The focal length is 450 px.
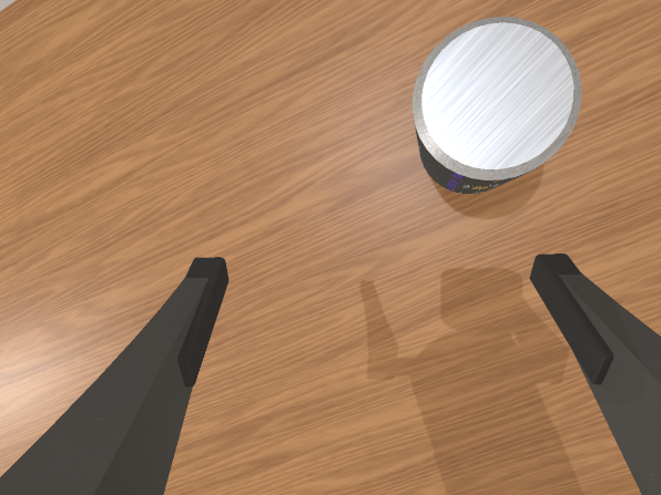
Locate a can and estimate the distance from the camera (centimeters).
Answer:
(494, 103), 17.9 centimeters

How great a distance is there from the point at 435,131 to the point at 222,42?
21.7 centimetres

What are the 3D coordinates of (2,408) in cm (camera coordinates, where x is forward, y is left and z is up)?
(39.8, 28.7, -14.1)

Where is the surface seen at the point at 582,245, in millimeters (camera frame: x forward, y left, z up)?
(287, -162, 1)

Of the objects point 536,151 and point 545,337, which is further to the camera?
point 545,337

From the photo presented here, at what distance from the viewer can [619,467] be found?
29.1cm

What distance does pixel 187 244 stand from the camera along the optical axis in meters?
0.348

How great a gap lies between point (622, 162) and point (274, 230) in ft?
0.767

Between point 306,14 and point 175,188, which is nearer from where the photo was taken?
point 306,14

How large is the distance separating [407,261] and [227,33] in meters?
0.212

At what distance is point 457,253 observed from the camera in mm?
305

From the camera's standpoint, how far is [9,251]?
0.385 m

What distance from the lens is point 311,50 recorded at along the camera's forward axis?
317 mm

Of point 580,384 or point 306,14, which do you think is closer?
point 580,384

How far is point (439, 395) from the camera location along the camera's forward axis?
1.029 ft

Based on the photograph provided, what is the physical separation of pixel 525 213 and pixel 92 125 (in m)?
0.333

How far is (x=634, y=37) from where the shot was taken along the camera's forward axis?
0.273 m

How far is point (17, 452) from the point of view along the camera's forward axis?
397 millimetres
